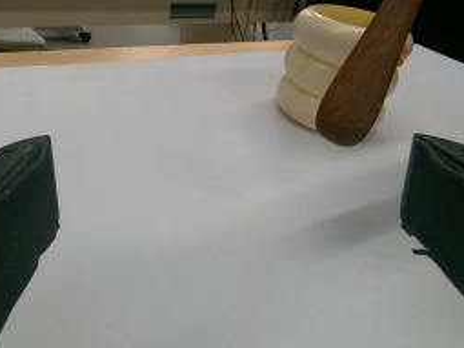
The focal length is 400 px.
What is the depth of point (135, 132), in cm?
32.5
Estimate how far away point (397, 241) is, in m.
0.25
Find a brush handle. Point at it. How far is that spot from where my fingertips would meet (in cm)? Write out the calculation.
Where the fingertips would meet: at (219, 155), depth ~ 11.4 cm
Brush handle: at (355, 95), depth ~ 21.5 cm
Ahead = object depth - fingertip depth = 21.5 - 11.4 = 10.1 cm
Right of the fingertips ~ 8.3 cm
Down from the fingertips ~ -2.6 cm
Straight-line distance = sqrt(ahead**2 + right**2 + down**2) = sqrt(10.1**2 + 8.3**2 + (-2.6)**2) = 13.3 cm
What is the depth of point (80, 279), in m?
0.20
